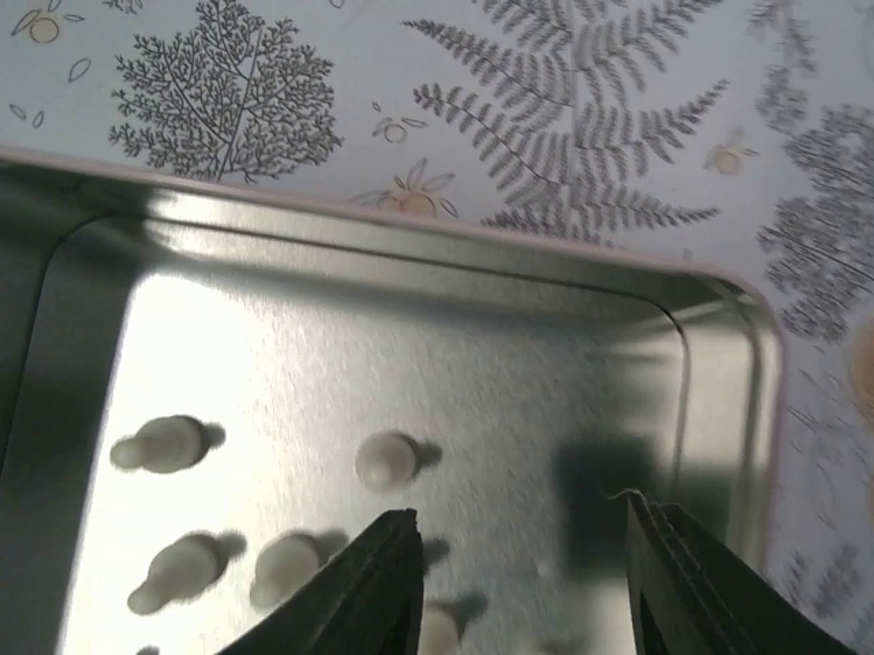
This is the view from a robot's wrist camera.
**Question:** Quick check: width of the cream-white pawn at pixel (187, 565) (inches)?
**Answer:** 0.5 inches

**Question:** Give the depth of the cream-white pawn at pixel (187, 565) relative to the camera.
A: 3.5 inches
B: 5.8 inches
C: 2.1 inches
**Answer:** B

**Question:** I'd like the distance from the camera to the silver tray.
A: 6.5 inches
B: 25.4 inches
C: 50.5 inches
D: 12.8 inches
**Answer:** A

